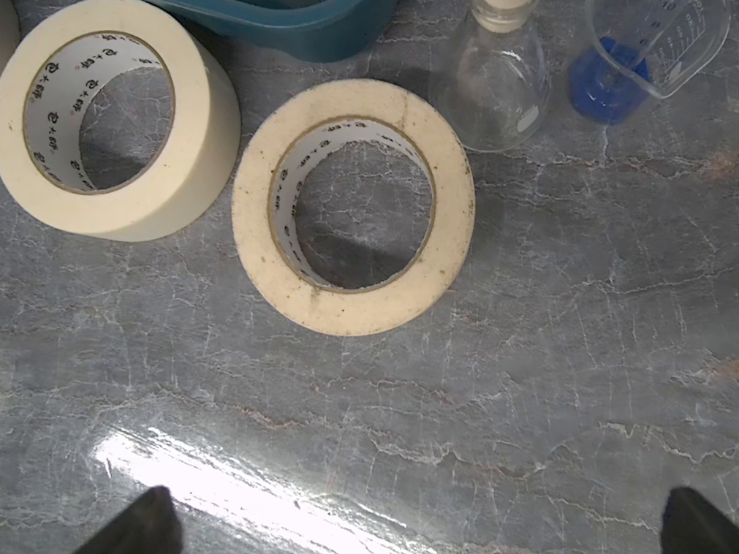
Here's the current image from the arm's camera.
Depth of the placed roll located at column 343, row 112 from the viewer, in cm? Around 24.3cm
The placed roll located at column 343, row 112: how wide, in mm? Around 117mm
